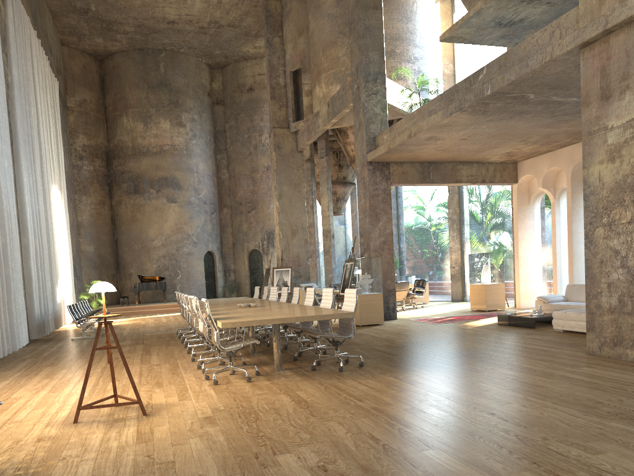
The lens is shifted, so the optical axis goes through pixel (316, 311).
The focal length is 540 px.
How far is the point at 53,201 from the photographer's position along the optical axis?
654 inches

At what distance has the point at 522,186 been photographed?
14.4m

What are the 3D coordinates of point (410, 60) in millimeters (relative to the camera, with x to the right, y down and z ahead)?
(2775, -7475, 16207)

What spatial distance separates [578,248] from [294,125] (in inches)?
425

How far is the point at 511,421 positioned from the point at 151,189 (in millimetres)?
22956

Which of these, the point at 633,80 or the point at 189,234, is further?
the point at 189,234

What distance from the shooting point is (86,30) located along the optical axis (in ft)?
72.1

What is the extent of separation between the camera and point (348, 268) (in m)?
51.3

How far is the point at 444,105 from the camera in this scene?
10.1 m

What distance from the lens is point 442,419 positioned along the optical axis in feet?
14.6

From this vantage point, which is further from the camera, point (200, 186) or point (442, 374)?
point (200, 186)

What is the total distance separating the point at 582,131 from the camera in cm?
688

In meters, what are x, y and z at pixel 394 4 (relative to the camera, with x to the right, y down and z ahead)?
(2.26, -8.99, 15.95)

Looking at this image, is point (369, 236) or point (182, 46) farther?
point (182, 46)

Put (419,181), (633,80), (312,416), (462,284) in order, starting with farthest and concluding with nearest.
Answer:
(462,284) → (419,181) → (633,80) → (312,416)

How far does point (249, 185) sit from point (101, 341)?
15.8 metres

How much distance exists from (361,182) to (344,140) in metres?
4.88

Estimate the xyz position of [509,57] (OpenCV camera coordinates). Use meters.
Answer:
(2.91, -3.85, 8.25)

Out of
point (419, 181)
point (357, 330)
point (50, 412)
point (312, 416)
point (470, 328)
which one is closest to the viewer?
point (312, 416)

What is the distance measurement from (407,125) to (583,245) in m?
5.10

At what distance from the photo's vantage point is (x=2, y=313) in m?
9.82

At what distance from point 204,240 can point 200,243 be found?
11.9 inches

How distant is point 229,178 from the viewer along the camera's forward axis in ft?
89.4
